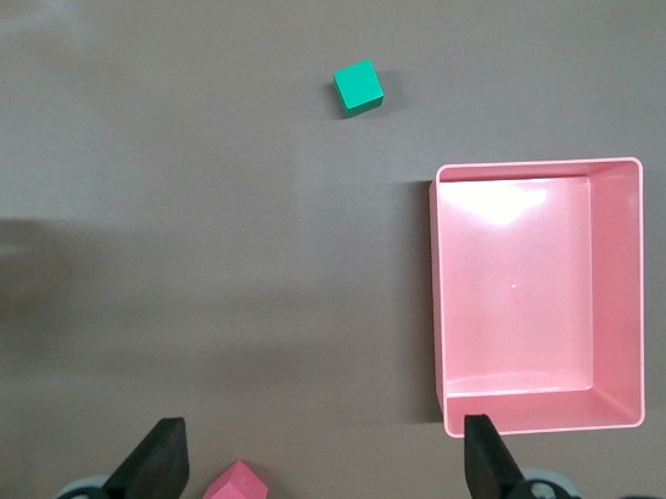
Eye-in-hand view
Estimate how far point (22, 338) lies from the pink bin @ (537, 298) in the physical scene. I need it in centimeters. Round it. Digits only.
71
Estimate how far point (454, 265) lies from point (569, 99) in the physical scene. I need it in centimeters. Round it. Digits only.
27
Estimate how far point (616, 188) lies from point (599, 72) in the physical scene. I need it in centimeters. Round it. Digits only.
16
Estimate how far point (54, 213) lies from point (166, 453) in the physical scene. I need it in centimeters. Round it. Digits only.
61
what depth is the pink bin @ (537, 298) at
I need it in centimeters. Round it. Digits only.
63
Has point (454, 265) got more than 100 cm of space between it and the camera? Yes or no?
no
Of point (166, 453) and point (54, 213), which lies nearer to the camera?
point (166, 453)
So how far away from us is point (616, 188) in this picture? I need it in centimeters. Round it. Digits only.
58
